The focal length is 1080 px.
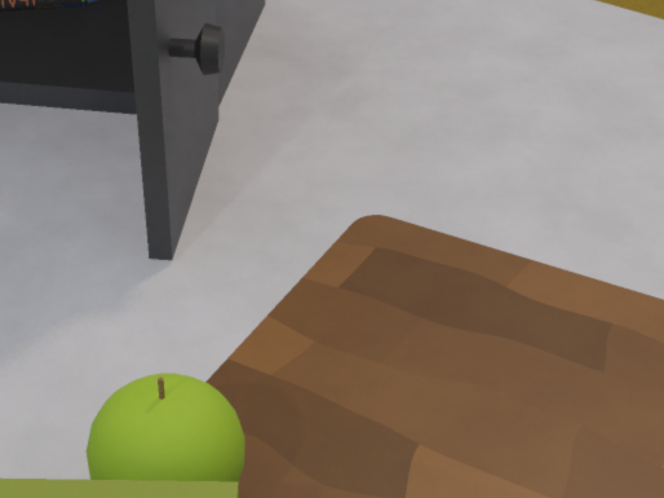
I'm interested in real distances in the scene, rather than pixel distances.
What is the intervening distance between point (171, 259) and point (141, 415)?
7.89 inches

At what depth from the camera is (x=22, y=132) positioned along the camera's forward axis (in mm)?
752

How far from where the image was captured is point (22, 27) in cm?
85.5

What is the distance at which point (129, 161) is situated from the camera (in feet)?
2.38

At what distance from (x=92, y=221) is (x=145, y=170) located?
8.7 cm

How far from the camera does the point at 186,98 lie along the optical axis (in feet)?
2.10

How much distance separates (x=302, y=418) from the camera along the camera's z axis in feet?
1.73

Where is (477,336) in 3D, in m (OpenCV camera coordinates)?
(0.078, 0.047, 0.583)

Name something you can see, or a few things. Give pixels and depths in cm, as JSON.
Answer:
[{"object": "marker", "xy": [9, 3], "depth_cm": 87.2}]

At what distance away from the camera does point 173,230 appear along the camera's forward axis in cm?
62.6

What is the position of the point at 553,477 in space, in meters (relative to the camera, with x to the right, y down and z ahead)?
(0.103, 0.106, 0.501)

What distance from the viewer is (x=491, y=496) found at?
1.609ft

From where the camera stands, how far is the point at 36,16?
2.868 feet
